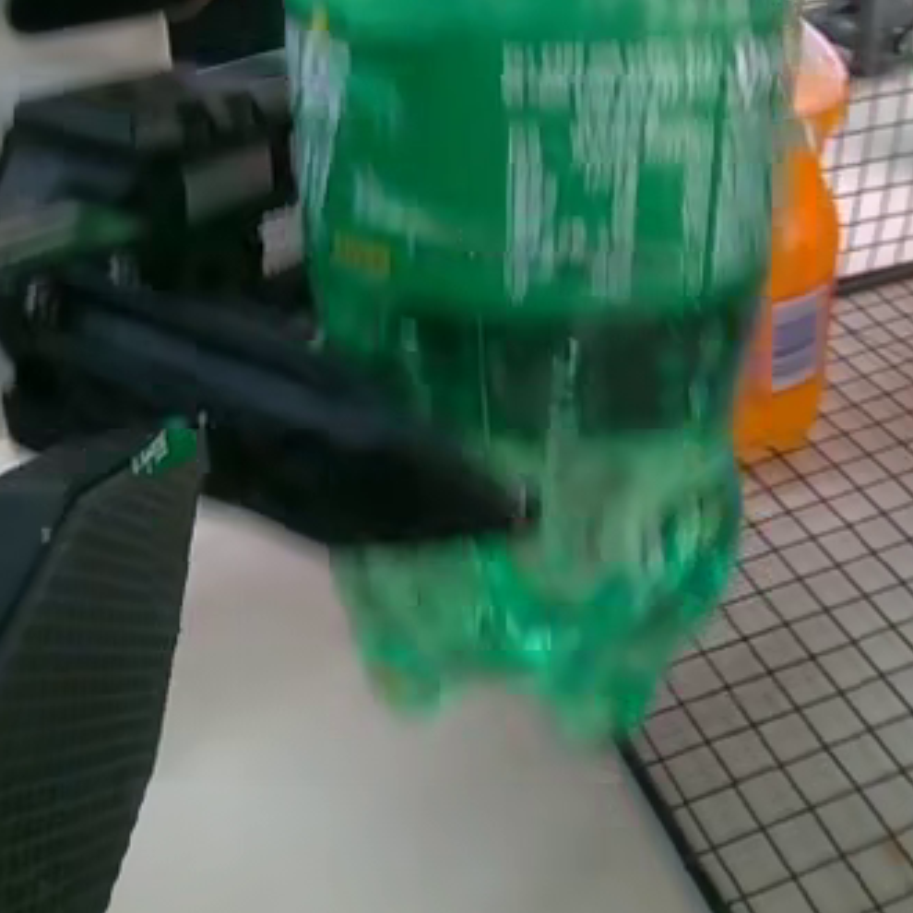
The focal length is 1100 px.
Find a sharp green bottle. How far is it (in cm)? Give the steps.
Pixel: (496, 289)
Opposite edges: (305, 226), (770, 226)
Span in pixels = 770 − 305 = 465 px
True span ≈ 5.8 cm
Depth = focal length × true span ÷ span in pixels = 1100 × 5.8 ÷ 465 = 13.7 cm
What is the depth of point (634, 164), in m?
0.120
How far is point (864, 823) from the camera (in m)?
0.241
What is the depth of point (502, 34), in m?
0.115
